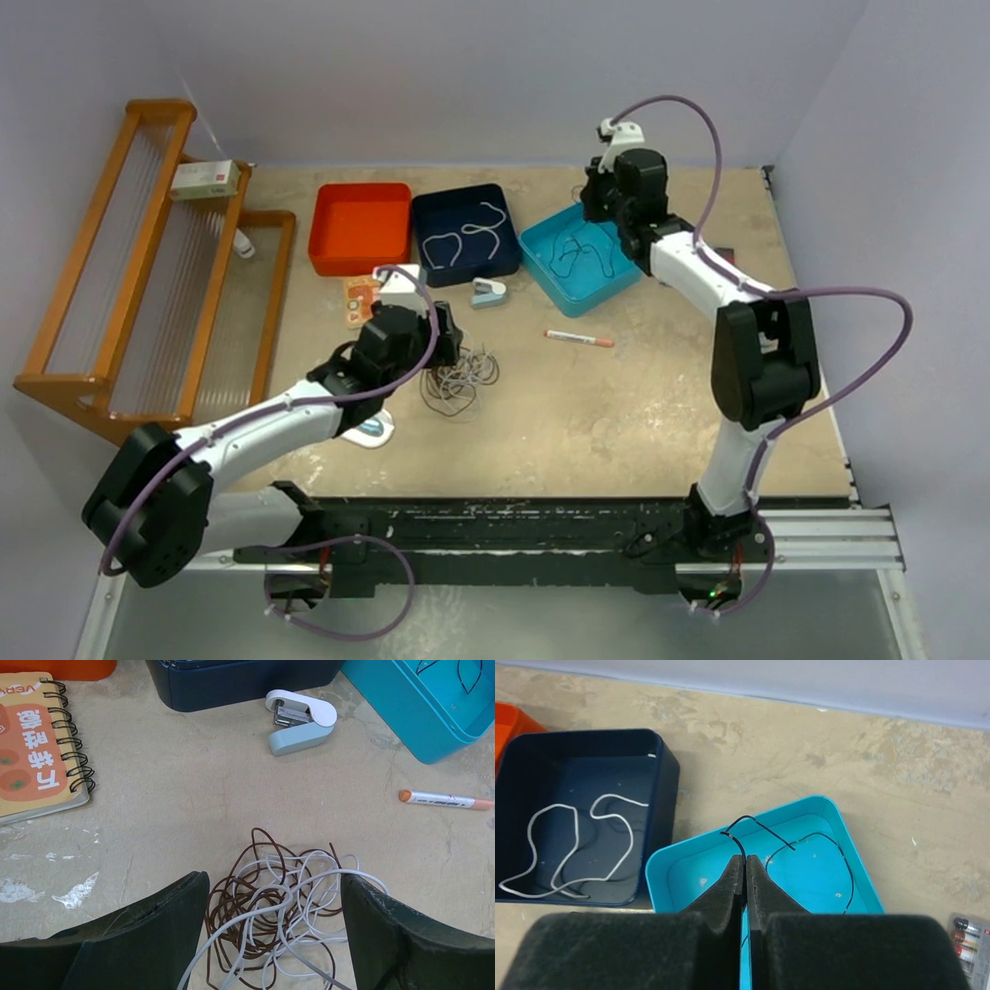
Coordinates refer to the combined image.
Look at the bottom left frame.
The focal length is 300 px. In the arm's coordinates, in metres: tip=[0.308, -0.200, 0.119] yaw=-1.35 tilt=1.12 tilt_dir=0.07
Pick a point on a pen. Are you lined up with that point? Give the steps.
Pen: at (446, 800)
Spot straight below the gripper: (242, 890)
Offset right in the image: about 0.213 m
Offset up in the image: about 0.097 m
Image right, in the arm's axes = (cos(yaw), sin(yaw)) = (cos(-1.35), sin(-1.35)) = (0.219, -0.976)
Image up, in the arm's axes = (-sin(yaw), cos(yaw)) = (0.976, 0.219)
Move = offset right * image right + offset up * image up = 0.213 * (0.219, -0.976) + 0.097 * (0.976, 0.219) = (0.141, -0.187) m
New position = tip + move = (0.308, -0.200) + (0.141, -0.187) = (0.449, -0.387) m
Distance to move = sqrt(0.141^2 + (-0.187)^2) = 0.234 m
Lined up (within 0.02 m)? 0.234 >= 0.02, so no
